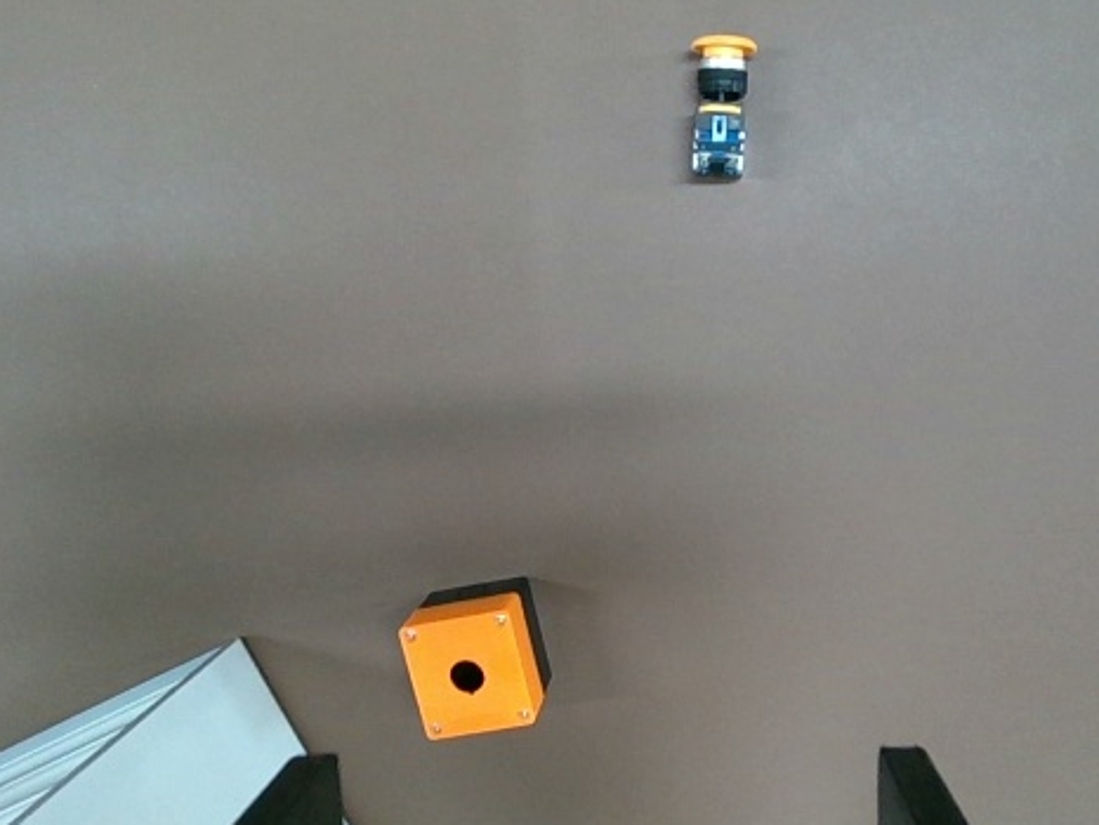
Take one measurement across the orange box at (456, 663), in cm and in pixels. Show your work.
Physical size: about 8.7 cm
Edges: (408, 675), (544, 644)
Apparent size = sqrt((544 - 408)^2 + (675 - 644)^2) = 139 px
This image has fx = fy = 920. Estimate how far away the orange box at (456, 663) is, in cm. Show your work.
Depth = focal length * physical size / apparent size = 920 * 8.7 / 139 = 57.6 cm
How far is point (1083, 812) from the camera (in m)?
0.628
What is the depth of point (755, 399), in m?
0.584
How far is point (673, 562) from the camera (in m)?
0.608
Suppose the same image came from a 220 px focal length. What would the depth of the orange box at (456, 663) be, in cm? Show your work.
Depth = focal length * physical size / apparent size = 220 * 8.7 / 139 = 13.8 cm
